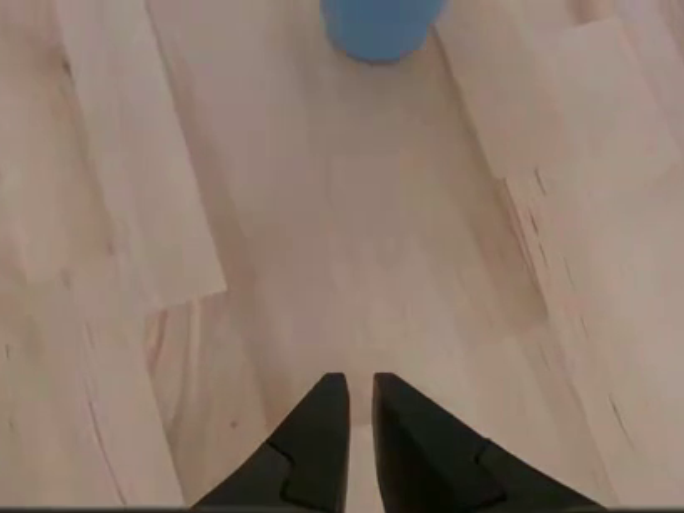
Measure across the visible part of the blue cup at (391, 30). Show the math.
True size ≈ 4.9 cm
Opposite edges: (326, 30), (428, 30)
Apparent size = 428 - 326 = 102 px
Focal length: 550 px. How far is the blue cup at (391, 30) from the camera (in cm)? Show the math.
Depth = focal length × true size / apparent size = 550 × 4.9 / 102 = 26.4 cm
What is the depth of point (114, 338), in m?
0.253
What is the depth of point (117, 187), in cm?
26.5
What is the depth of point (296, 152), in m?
0.267
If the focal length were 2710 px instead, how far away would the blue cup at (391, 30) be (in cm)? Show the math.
Depth = focal length × true size / apparent size = 2710 × 4.9 / 102 = 130.2 cm
